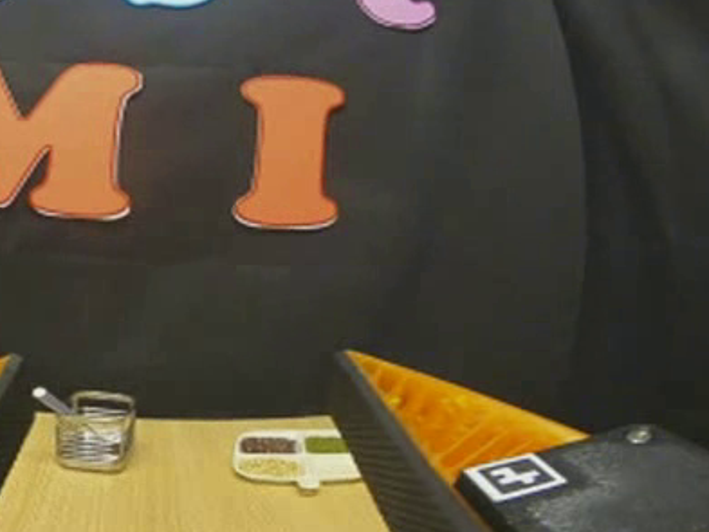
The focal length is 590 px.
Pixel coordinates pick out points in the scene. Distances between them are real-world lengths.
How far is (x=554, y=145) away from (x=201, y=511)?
85.6cm

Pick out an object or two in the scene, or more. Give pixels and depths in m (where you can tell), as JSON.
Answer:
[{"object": "white divided tray", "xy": [294, 458], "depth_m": 0.689}, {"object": "small glass jar", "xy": [94, 431]}]

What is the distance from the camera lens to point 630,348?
93.9cm

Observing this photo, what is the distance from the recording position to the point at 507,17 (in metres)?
0.992

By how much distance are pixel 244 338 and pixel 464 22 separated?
74.3cm

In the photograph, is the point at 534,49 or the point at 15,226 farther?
the point at 534,49

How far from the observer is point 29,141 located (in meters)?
0.757

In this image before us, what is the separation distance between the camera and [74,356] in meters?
0.802

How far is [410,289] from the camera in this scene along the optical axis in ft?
3.194

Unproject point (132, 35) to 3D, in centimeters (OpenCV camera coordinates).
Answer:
(-33.2, -41.0, 80.0)

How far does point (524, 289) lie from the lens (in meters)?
1.017

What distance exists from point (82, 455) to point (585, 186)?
3.094 ft

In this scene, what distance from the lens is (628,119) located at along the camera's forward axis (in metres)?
0.939

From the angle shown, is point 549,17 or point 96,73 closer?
point 96,73

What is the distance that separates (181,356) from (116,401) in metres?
0.173

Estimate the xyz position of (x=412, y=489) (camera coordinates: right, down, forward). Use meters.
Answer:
(0.014, 0.048, 0.105)

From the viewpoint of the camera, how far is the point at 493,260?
998mm

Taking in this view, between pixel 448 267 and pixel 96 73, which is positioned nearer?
pixel 96 73
